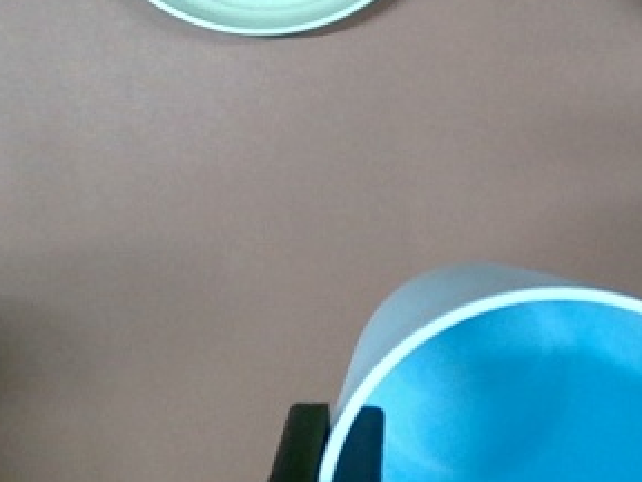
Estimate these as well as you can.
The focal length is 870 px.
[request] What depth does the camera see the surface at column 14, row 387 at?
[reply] The surface at column 14, row 387 lies at roughly 49.8 centimeters from the camera.
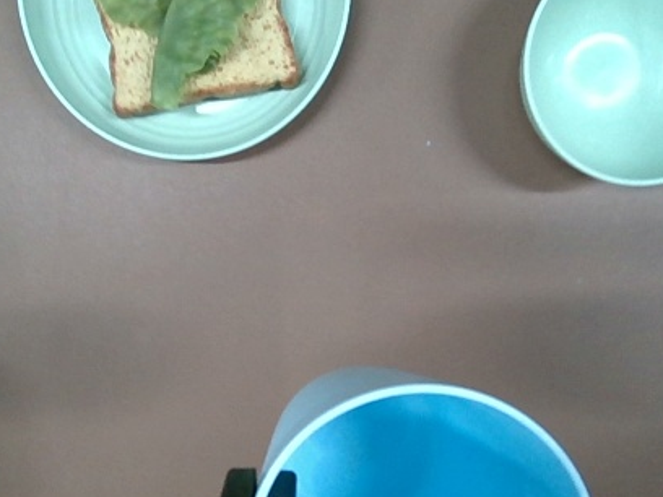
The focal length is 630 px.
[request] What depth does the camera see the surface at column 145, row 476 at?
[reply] The surface at column 145, row 476 lies at roughly 42.7 centimeters from the camera.
